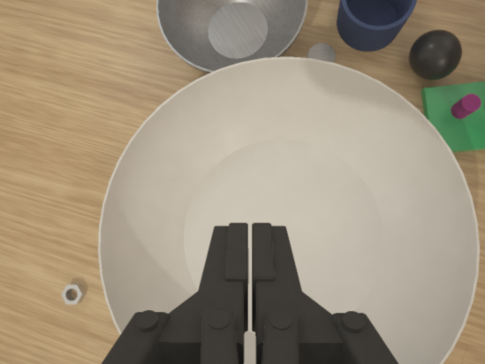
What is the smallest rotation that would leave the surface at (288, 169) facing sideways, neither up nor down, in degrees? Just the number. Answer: 90
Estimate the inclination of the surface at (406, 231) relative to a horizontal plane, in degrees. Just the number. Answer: 44
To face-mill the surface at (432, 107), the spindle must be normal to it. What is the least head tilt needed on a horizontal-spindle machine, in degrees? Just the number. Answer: 89
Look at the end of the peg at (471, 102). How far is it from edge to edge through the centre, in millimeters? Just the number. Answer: 14
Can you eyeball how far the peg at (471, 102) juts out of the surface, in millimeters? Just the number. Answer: 21
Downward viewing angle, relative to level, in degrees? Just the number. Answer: 81
